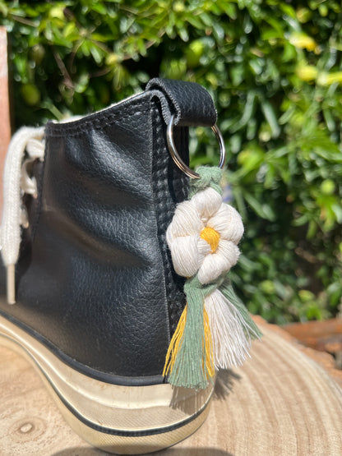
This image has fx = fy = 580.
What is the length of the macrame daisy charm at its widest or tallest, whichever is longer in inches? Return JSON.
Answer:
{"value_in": 3.5}
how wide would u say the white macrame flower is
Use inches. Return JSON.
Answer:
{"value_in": 1.1}
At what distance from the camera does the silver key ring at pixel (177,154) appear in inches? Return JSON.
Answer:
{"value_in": 9.1}
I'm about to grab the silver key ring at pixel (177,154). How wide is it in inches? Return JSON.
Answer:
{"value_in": 0.9}
